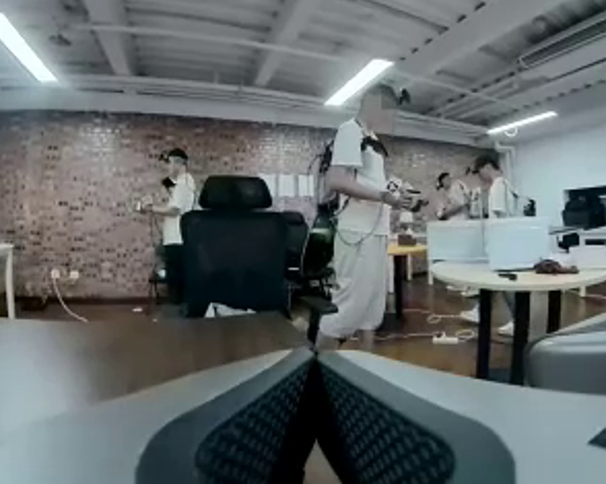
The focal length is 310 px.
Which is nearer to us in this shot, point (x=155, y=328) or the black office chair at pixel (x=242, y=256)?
point (x=155, y=328)
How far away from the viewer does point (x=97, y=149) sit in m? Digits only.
3.25
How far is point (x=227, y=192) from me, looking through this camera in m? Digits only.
1.42
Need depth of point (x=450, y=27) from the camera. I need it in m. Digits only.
2.53
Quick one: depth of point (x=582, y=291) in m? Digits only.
2.91
